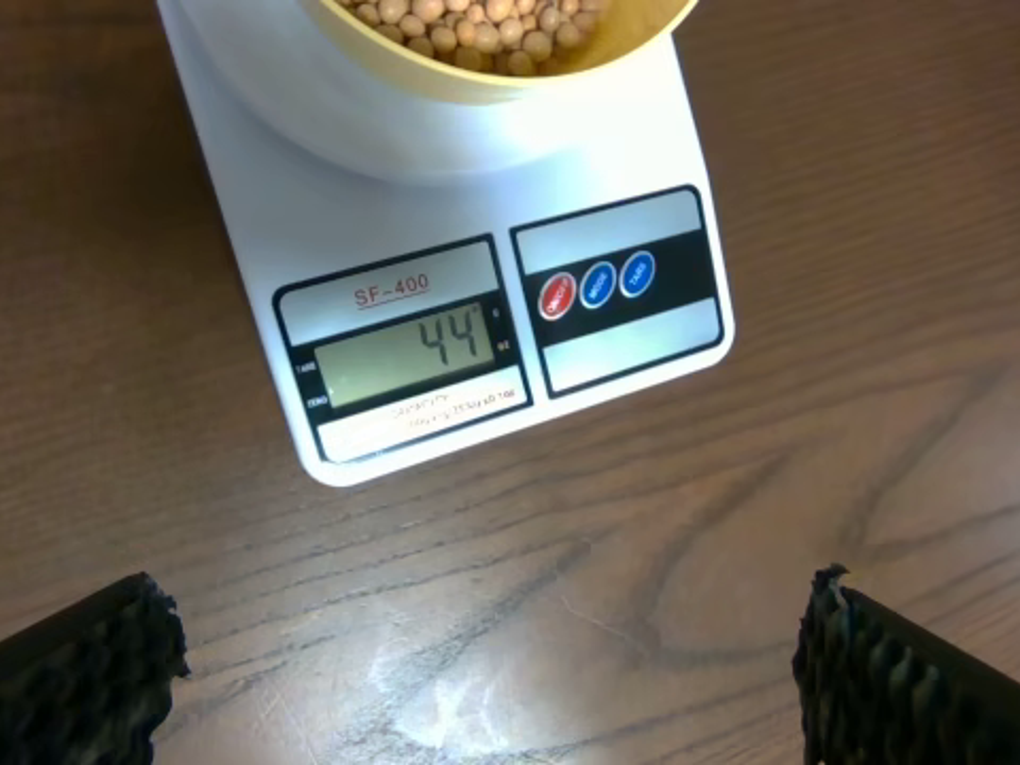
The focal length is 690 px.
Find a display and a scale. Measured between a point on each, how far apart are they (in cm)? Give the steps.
Display: at (434, 347), depth ≈ 21.0 cm
Scale: at (477, 243), depth ≈ 20.9 cm
Gap in the image plane ≈ 3.4 cm
Depth gap = 21.0 - 20.9 = 0.1 cm
Straight-line distance = √(gap in the image plane² + depth gap²) = √(3.4² + 0.1²) = 3.4 cm
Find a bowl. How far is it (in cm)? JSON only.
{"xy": [383, 54], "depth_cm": 14.3}
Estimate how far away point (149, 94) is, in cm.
20.6
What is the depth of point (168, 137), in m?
0.207
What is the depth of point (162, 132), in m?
0.207
